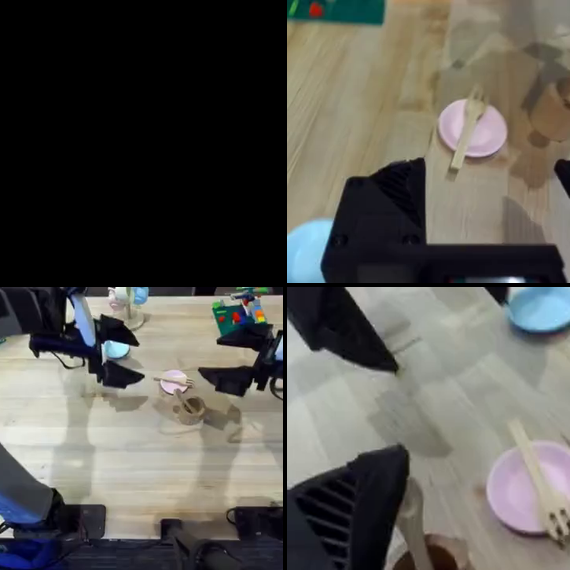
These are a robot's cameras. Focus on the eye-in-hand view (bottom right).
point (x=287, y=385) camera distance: 52 cm
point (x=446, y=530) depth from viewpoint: 36 cm
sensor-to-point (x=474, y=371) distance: 45 cm
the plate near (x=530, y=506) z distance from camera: 34 cm
